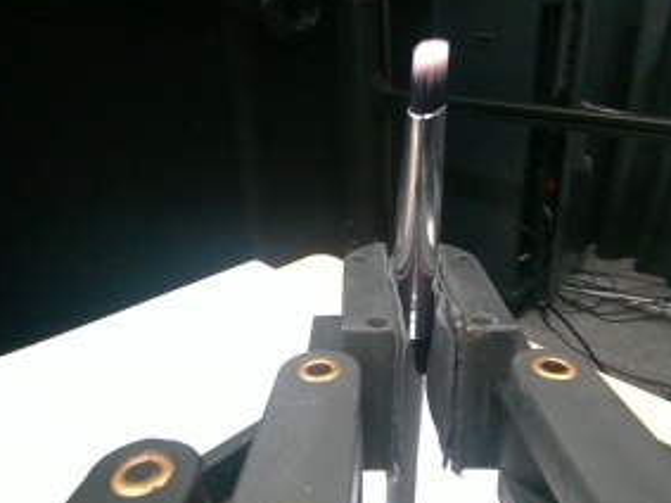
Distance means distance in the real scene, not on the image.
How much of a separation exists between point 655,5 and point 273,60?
3.924 ft

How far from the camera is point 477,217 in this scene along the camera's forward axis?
1.53 meters

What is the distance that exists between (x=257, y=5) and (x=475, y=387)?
139.0 cm

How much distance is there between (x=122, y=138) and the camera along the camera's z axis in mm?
1190

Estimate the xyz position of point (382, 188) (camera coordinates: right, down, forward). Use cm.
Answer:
(14.4, -18.8, 154.1)

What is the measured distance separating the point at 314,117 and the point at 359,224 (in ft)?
1.11

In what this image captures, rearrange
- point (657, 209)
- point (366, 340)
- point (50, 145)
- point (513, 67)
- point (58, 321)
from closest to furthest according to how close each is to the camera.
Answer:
point (366, 340) < point (50, 145) < point (58, 321) < point (513, 67) < point (657, 209)

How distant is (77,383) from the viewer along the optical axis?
0.44 meters

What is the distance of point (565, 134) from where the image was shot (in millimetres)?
1337

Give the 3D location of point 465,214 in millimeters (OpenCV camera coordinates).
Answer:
(393, -110, 1531)

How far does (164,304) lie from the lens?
0.55m

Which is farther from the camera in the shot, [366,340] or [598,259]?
[598,259]

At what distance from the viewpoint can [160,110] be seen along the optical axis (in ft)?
4.03

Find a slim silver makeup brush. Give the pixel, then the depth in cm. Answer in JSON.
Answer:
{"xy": [423, 183], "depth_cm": 8.5}

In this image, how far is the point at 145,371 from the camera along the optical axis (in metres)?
0.45

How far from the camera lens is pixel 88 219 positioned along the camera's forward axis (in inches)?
47.10

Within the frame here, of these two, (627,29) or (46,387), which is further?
(627,29)

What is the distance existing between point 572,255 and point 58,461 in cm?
164.6
